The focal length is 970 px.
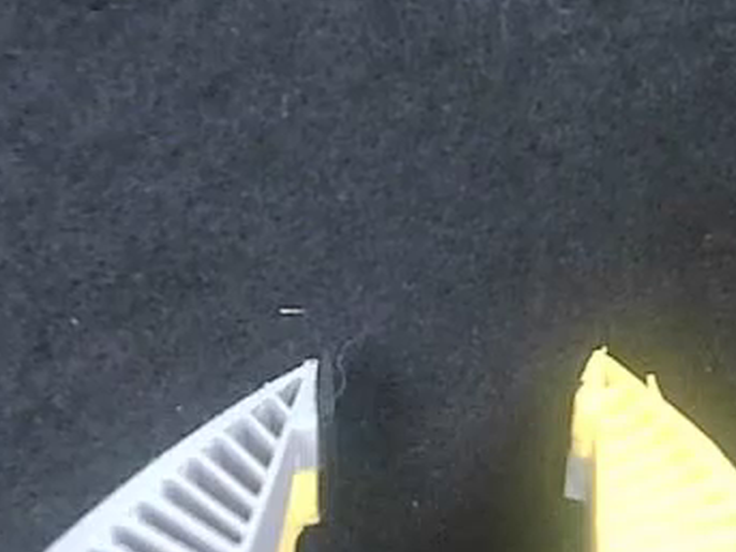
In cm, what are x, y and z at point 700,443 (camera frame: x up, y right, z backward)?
(-1.9, 3.7, -10.6)

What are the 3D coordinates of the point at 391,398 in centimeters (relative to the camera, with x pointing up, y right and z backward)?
(-1.7, 0.3, -13.3)

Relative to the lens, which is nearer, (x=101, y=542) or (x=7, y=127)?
(x=101, y=542)

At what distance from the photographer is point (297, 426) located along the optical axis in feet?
0.372

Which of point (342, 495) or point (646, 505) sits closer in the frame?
point (646, 505)

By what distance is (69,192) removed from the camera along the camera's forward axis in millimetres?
125

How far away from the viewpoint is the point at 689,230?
0.445 ft

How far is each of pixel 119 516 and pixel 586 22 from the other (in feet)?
0.278

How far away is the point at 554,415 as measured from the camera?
0.446ft

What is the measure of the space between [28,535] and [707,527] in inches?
3.34

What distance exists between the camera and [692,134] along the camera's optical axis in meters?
0.134

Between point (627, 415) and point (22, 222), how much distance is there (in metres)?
0.078

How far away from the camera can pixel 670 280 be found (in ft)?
0.446

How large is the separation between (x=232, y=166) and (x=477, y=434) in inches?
1.94

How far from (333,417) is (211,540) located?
0.119 ft

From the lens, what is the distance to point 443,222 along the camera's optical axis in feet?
0.429

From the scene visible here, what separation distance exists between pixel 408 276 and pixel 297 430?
1.13 inches

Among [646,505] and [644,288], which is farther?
[644,288]

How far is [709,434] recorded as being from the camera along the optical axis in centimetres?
14.0

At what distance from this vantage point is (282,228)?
0.421 feet

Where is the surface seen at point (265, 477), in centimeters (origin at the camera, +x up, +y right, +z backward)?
(-2.2, -1.1, -10.6)
